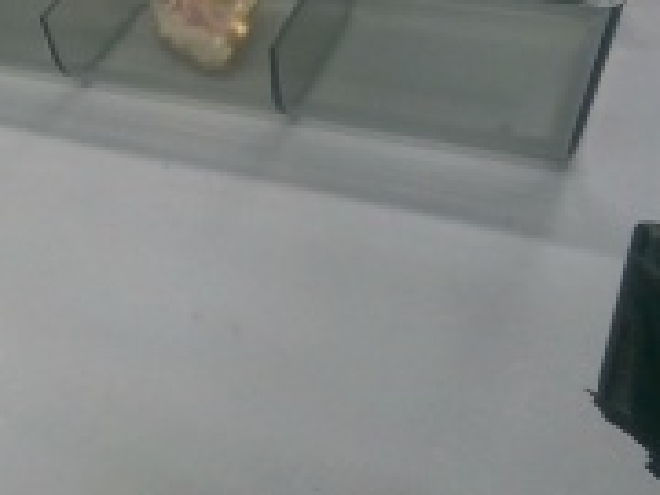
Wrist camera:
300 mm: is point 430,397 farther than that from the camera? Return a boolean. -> false
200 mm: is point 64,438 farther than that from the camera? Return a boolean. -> false
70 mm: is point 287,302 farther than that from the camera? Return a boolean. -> true
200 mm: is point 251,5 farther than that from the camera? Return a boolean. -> false
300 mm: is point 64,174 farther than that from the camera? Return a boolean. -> false
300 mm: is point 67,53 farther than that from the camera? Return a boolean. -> false
